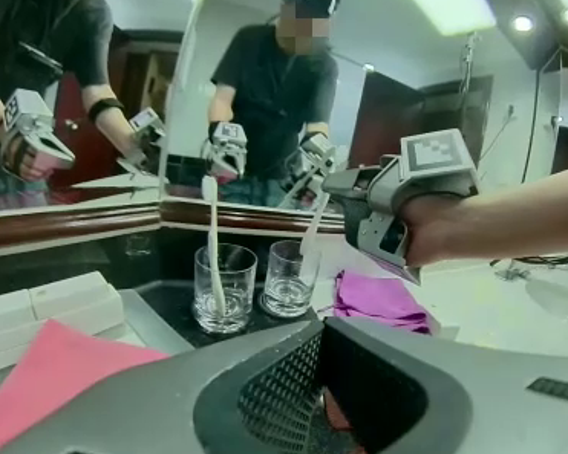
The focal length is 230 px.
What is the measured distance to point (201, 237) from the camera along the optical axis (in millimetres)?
352

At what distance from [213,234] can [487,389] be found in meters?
0.304

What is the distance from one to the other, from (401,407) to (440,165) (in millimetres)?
206

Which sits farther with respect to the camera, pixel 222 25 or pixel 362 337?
pixel 222 25

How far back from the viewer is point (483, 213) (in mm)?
158

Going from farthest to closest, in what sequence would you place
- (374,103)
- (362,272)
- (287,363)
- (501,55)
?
1. (374,103)
2. (501,55)
3. (362,272)
4. (287,363)

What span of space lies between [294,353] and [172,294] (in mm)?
310

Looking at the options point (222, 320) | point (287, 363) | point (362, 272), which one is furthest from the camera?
point (362, 272)

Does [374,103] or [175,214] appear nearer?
[175,214]

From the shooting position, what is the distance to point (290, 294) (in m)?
0.333

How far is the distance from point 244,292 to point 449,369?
256 millimetres

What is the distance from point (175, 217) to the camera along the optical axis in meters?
0.332

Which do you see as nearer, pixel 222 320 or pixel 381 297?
pixel 222 320

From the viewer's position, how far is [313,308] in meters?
0.362

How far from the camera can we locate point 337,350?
9.6 cm

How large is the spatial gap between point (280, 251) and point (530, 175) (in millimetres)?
1643

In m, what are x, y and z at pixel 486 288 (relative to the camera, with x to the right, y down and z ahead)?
(0.520, 0.178, 0.466)

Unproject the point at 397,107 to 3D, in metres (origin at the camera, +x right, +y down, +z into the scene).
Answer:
(1.004, -1.079, 1.753)

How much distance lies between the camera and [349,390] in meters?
0.086

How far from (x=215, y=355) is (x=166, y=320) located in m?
0.256

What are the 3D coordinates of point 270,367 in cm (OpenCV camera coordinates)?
(-0.6, 4.7, 7.3)

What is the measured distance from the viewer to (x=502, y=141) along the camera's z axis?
3.480 ft

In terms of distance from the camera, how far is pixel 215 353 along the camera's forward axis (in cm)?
7.9
